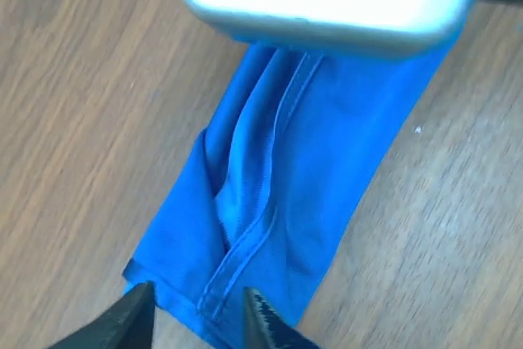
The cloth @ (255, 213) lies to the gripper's right.
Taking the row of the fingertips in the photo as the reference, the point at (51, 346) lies below it.
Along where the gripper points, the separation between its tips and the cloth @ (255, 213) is 4.8 centimetres.
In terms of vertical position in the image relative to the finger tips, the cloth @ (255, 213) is further up.
